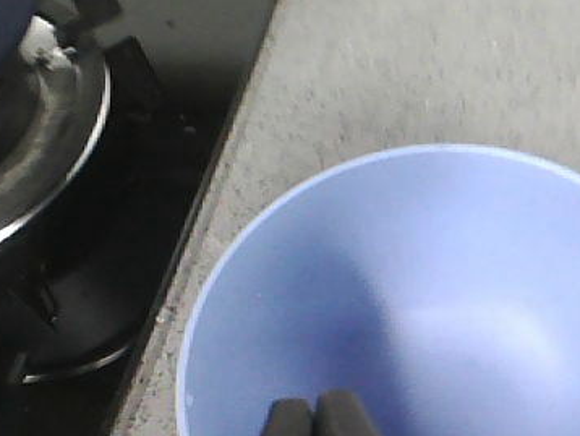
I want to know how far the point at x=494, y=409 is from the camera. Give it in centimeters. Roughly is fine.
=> It's roughly 27 cm from the lens.
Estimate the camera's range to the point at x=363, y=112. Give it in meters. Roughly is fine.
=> Its depth is about 0.37 m.
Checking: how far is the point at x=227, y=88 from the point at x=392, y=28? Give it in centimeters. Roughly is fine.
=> Estimated: 9 cm.
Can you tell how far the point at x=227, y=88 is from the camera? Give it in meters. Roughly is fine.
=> Somewhere near 0.39 m.
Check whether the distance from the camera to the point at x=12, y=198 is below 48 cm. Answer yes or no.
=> Yes
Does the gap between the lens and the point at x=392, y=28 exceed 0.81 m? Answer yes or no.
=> No
